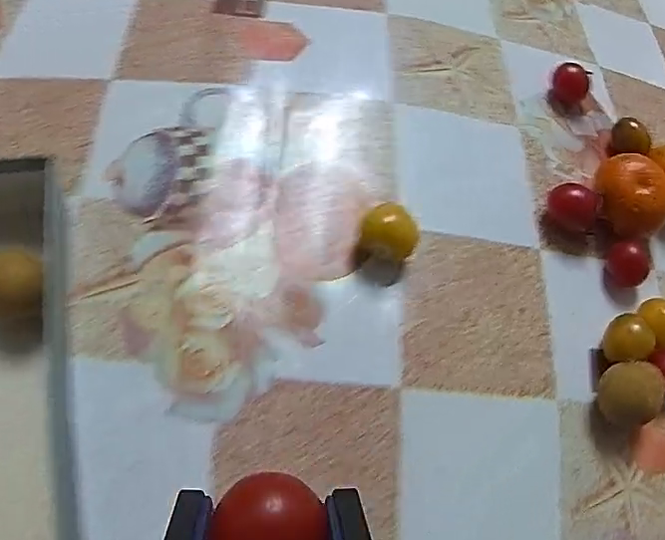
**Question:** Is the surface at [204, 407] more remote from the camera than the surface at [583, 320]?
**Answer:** no

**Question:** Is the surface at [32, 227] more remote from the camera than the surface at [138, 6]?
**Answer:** no

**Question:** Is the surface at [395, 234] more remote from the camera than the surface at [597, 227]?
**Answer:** no

